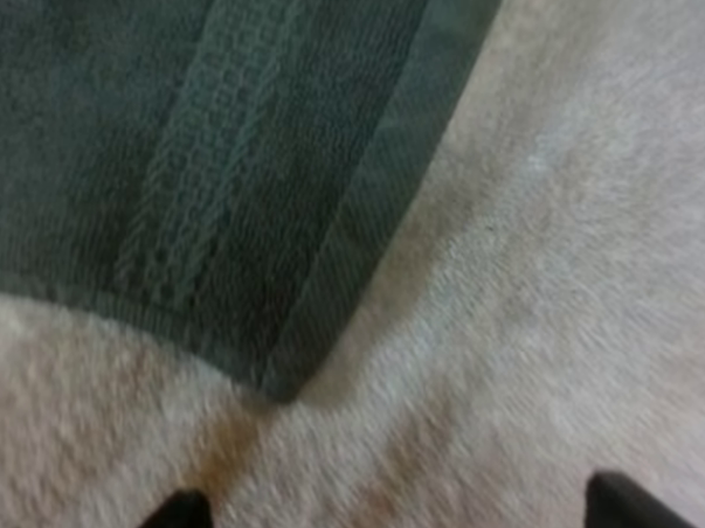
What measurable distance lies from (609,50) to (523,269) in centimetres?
6.4

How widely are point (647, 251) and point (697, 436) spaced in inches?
2.02

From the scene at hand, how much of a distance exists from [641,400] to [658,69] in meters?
0.089

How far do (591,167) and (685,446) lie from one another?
0.259 feet

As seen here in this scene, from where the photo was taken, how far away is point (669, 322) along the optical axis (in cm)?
19.0

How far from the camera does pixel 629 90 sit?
193 mm

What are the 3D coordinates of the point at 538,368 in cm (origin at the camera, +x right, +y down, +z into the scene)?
(4.9, 2.8, 18.8)

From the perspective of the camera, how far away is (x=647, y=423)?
0.619 feet

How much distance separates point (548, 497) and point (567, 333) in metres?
0.044

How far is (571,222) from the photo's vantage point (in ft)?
0.621

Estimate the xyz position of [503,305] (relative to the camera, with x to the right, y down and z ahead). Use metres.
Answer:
(0.040, 0.011, 0.189)

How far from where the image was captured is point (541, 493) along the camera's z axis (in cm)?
18.8

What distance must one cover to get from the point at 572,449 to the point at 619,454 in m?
0.013

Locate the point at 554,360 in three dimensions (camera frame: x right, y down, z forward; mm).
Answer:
(54, 26, 188)

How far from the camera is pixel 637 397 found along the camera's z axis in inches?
7.43

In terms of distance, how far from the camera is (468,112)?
0.628 ft

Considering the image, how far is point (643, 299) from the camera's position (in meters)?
0.189

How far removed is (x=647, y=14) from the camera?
0.637ft
